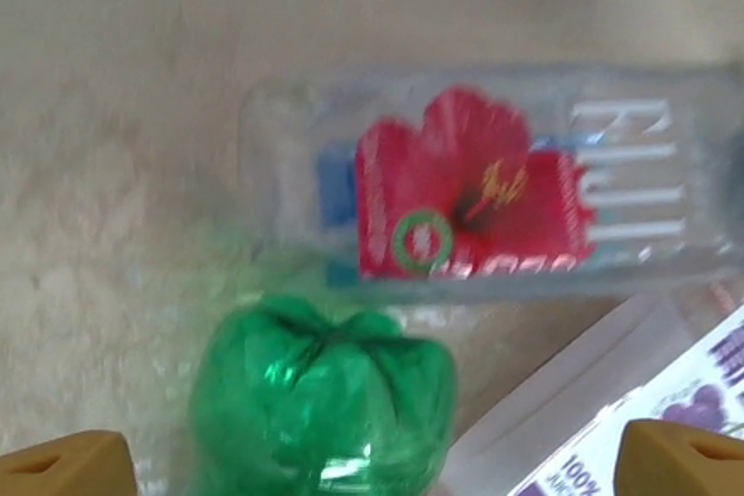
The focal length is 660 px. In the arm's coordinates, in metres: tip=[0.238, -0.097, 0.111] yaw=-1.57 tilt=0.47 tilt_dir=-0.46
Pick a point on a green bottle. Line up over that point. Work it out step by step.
Green bottle: pixel (306, 422)
Spot straight below the gripper: (317, 364)
Error right in the picture ≈ -0.002 m
Error up in the picture ≈ -0.012 m
Picture right, in the arm's axes = (cos(yaw), sin(yaw)) = (cos(-1.57), sin(-1.57)) = (0.001, -1.000)
Picture up, in the arm's axes = (-sin(yaw), cos(yaw)) = (1.000, 0.001)
Move = error right × picture right + error up × picture up = -0.002 × (0.001, -1.000) + (-0.012) × (1.000, 0.001) = (-0.012, 0.002) m
New position = tip + move = (0.238, -0.097) + (-0.012, 0.002) = (0.226, -0.095) m
Distance to move = √((-0.012)² + 0.002²) = 0.012 m
Lined up before the move (within 0.02 m)? 0.012 < 0.02, so yes
